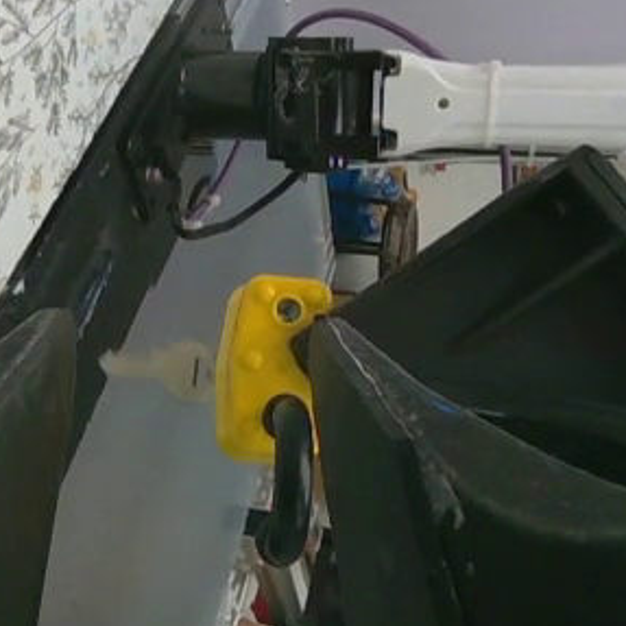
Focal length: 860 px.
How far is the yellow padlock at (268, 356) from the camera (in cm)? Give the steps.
Actual span ≈ 4.7 cm
Opposite edges: (250, 462), (283, 277)
Span in pixels = √((283 − 250)² + (462 − 277)²) = 188 px
Depth = focal length × actual span / span in pixels = 860 × 4.7 / 188 = 21.5 cm
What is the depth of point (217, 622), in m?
0.801
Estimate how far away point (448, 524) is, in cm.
6.9
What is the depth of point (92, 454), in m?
0.527
